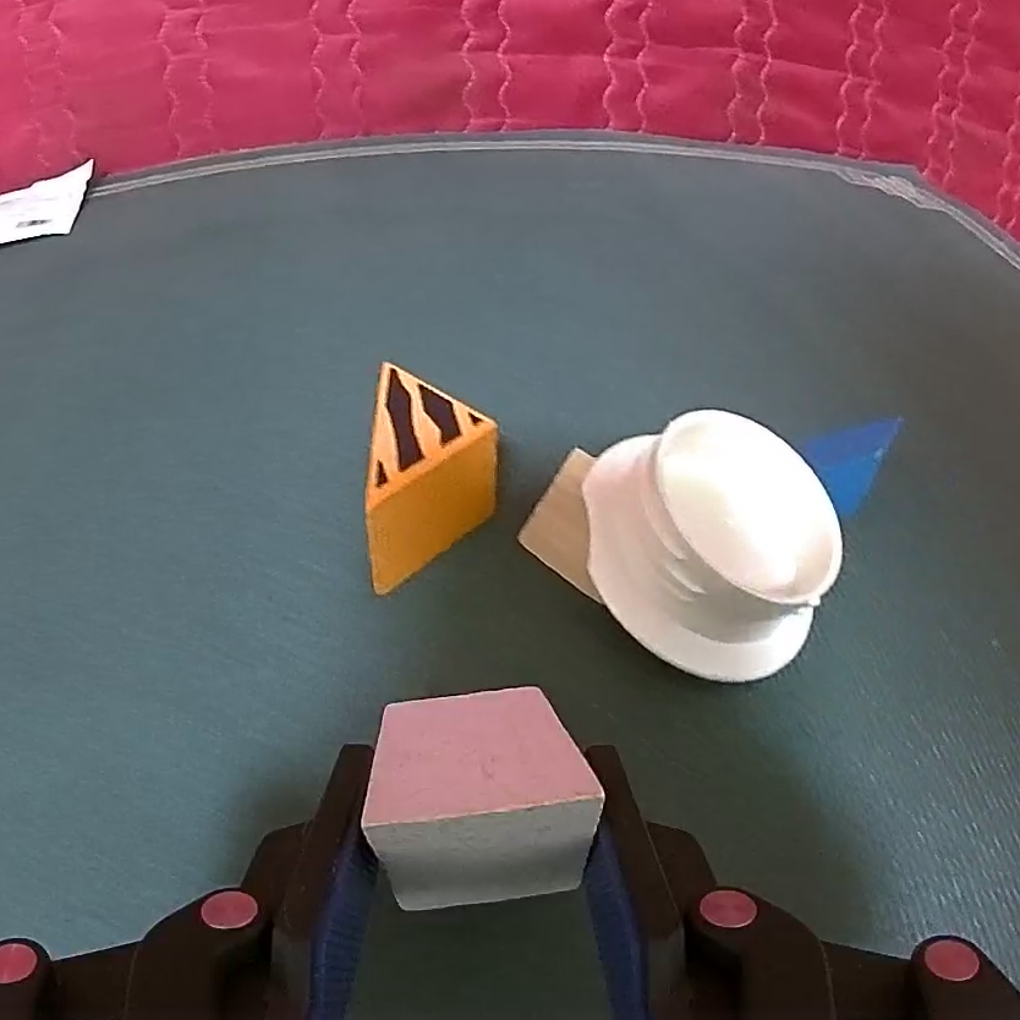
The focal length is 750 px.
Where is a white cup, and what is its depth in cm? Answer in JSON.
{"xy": [714, 535], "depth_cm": 14.8}
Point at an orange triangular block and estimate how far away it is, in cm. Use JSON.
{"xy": [429, 475], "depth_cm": 16.4}
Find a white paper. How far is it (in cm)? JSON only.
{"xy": [42, 209], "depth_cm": 36.2}
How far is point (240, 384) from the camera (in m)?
0.236
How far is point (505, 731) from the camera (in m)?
0.114
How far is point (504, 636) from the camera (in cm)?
17.0
